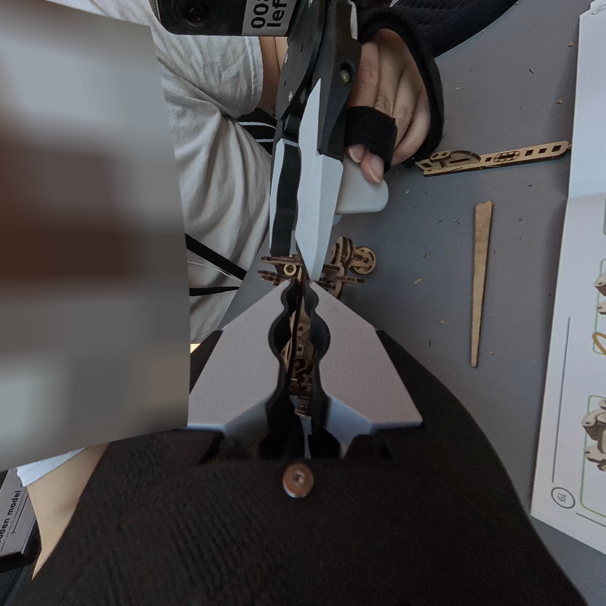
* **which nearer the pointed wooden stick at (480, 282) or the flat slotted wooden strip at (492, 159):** the pointed wooden stick
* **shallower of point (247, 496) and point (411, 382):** point (247, 496)
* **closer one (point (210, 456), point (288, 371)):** point (210, 456)
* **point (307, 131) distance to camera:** 13.4 centimetres
